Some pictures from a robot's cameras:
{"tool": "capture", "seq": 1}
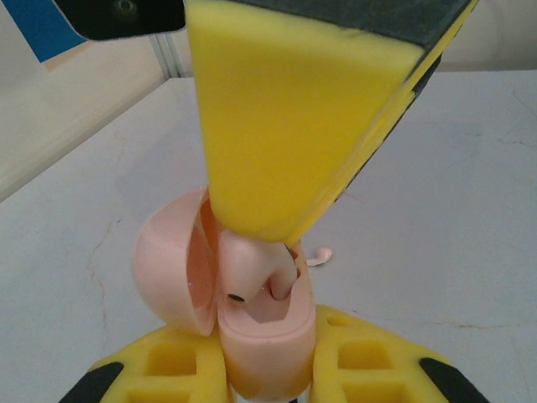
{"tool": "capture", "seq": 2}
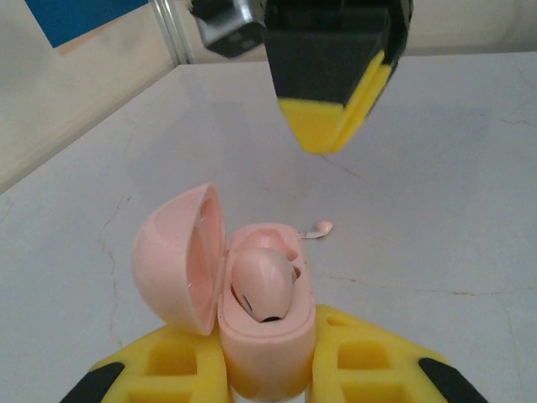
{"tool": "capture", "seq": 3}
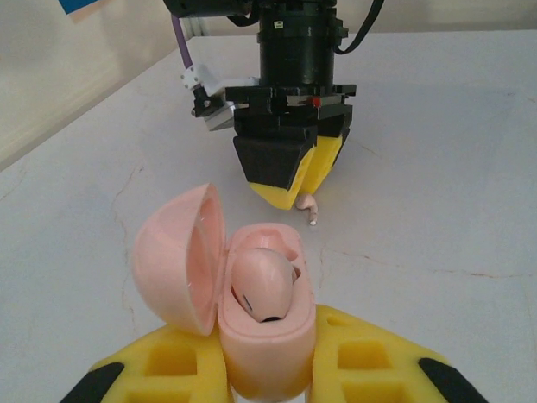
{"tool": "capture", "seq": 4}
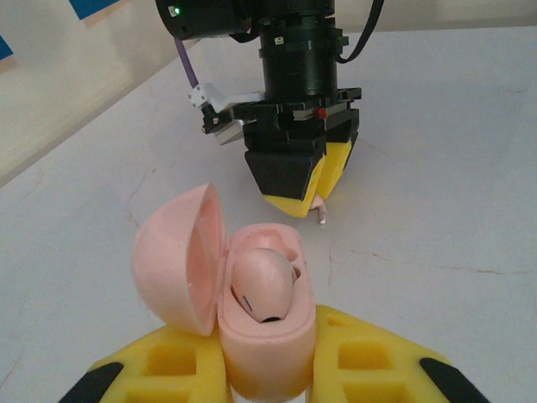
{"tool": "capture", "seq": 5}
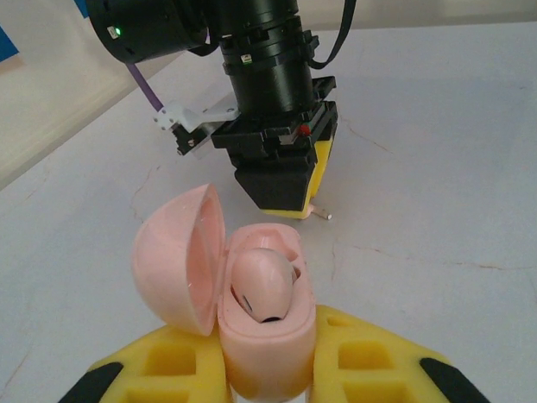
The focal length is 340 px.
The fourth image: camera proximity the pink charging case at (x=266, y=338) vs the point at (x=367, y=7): The pink charging case at (x=266, y=338).
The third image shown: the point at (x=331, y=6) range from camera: 0.236 m.
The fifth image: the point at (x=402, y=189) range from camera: 0.308 m.
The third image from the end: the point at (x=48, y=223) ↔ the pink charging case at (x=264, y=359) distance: 0.390 m.
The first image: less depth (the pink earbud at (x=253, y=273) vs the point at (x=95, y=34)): The pink earbud at (x=253, y=273).
